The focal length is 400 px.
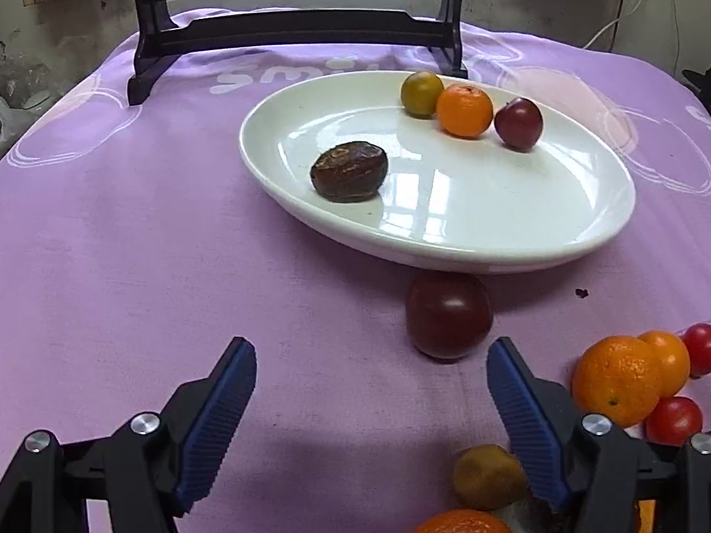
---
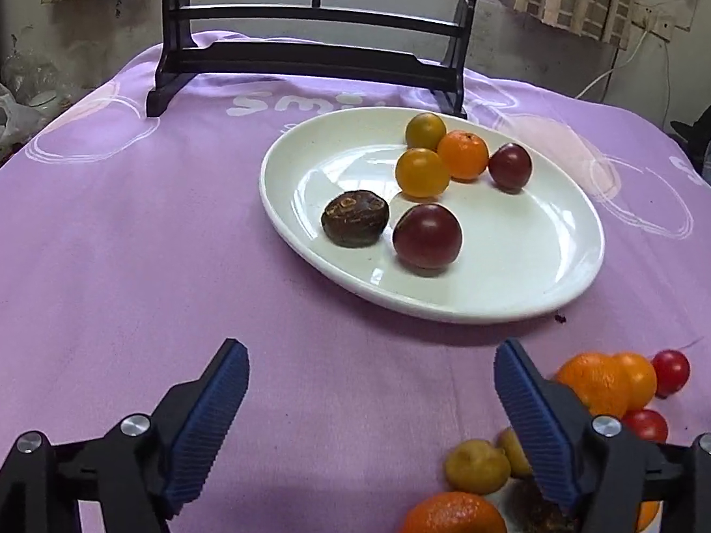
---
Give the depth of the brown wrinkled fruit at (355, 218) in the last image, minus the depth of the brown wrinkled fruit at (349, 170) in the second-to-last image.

3.4 cm

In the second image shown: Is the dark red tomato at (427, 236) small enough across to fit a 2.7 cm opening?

No

